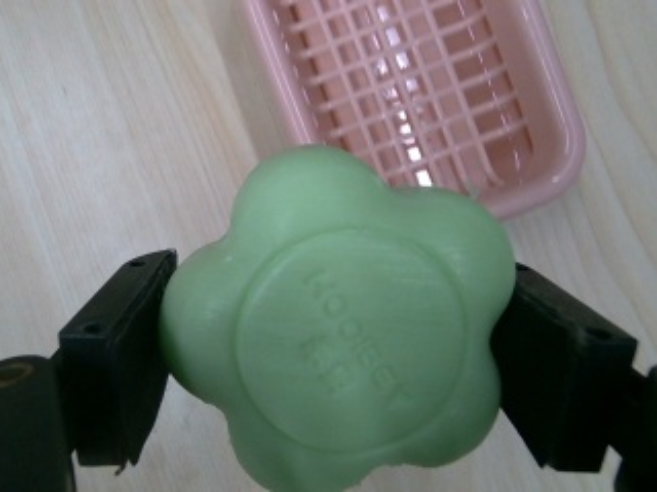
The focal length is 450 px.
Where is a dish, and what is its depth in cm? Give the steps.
Pixel: (417, 93)
Edges: (284, 109), (575, 109)
Apparent size = 575 - 284 = 291 px
Physical size ≈ 9.0 cm
Distance from the camera = focal length · physical size / apparent size = 450 · 9.0 / 291 = 13.9 cm
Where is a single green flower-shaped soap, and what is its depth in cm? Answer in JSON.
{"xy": [335, 326], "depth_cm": 7.0}
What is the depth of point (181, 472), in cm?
17.3
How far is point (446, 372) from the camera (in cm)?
7.3
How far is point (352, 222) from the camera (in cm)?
6.9
